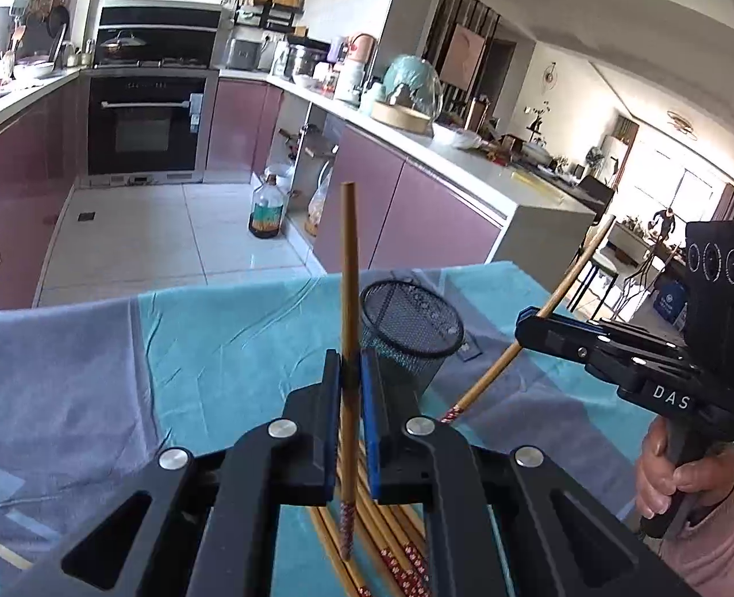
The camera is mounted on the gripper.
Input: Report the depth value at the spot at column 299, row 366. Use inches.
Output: 12.4 in.
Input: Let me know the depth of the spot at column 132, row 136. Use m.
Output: 1.646 m.
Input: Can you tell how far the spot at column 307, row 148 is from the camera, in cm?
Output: 162.3 cm.
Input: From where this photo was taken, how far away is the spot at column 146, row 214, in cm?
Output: 165.7 cm.
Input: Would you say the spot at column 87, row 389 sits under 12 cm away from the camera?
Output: No.
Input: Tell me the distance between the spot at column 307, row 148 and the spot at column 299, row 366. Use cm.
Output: 155.1 cm.
